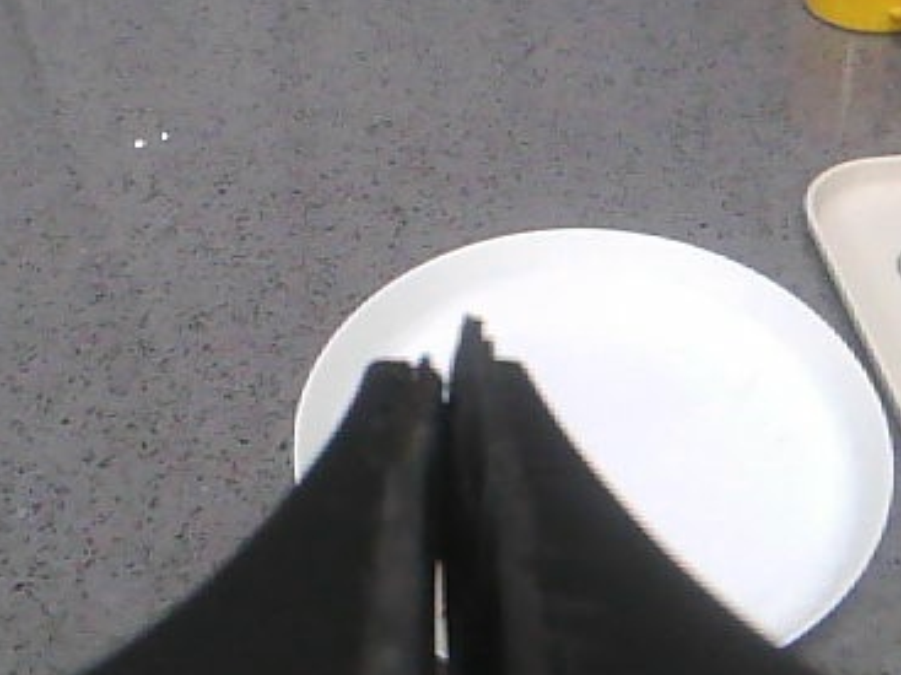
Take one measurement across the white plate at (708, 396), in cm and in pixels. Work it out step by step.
True span ~ 18.4 cm
Edges: (357, 311), (889, 499)
Span in the image = sqrt((889 - 357)**2 + (499 - 311)**2) = 564 px
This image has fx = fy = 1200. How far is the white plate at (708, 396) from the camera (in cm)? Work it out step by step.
Depth = focal length * true span / span in the image = 1200 * 18.4 / 564 = 39.1 cm
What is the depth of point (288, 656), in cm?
6.7
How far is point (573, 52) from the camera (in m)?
0.60
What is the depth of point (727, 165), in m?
0.52
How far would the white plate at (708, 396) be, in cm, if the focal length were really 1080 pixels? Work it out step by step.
Depth = focal length * true span / span in the image = 1080 * 18.4 / 564 = 35.2 cm
